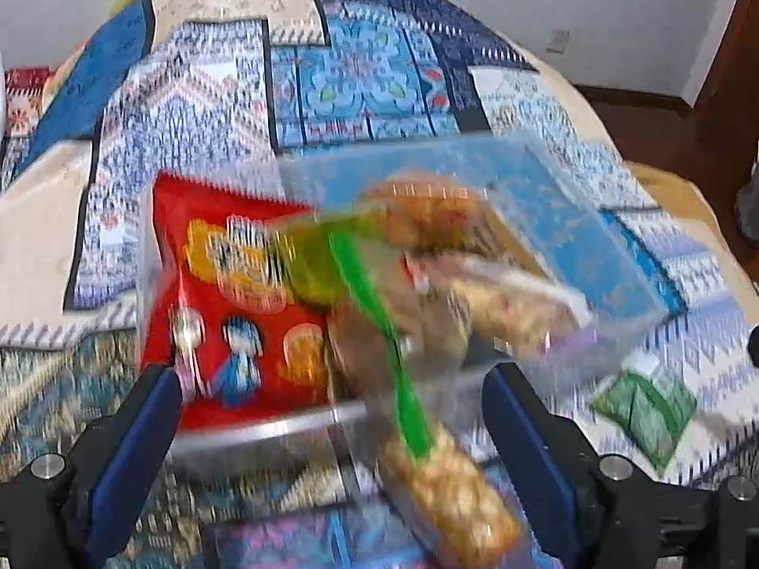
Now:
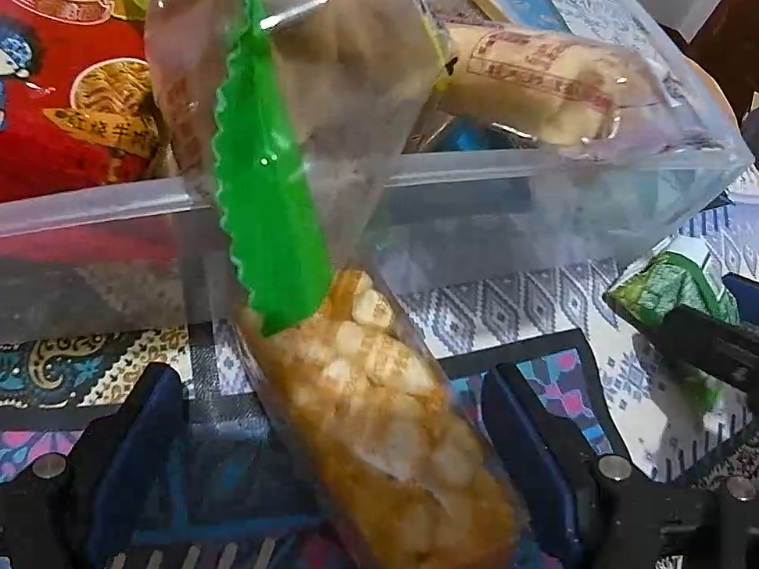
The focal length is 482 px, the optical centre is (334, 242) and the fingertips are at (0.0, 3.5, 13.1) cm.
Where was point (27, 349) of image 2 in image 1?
[236, 482]
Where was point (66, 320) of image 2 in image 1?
[262, 463]
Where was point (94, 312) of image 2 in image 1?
[281, 458]
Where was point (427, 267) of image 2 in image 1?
[470, 407]
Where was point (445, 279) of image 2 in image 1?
[481, 412]
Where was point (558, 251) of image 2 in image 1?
[548, 386]
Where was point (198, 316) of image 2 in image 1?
[342, 452]
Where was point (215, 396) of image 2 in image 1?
[358, 494]
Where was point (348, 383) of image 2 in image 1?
[437, 477]
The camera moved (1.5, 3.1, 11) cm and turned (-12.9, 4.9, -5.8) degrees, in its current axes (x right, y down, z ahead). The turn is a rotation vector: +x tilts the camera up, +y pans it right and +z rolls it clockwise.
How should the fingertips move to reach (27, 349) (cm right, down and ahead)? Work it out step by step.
In image 1: (236, 482)
Lens distortion: too large to triangulate
Estimated depth ≈ 12.2 cm
Right of the camera ≈ -9.3 cm
Down from the camera ≈ 3.3 cm
From the fingertips = (right, down, depth) − fingertips = (-9.3, 3.3, 12.2) − (0.0, 3.5, 13.1) = (-9.3, -0.2, -0.9) cm
Between the fingers? no
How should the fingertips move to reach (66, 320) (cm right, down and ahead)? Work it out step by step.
In image 1: (262, 463)
Lens distortion: too large to triangulate
Estimated depth ≈ 11.4 cm
Right of the camera ≈ -7.2 cm
Down from the camera ≈ 2.1 cm
From the fingertips = (right, down, depth) − fingertips = (-7.2, 2.1, 11.4) − (0.0, 3.5, 13.1) = (-7.2, -1.4, -1.7) cm
Between the fingers? no
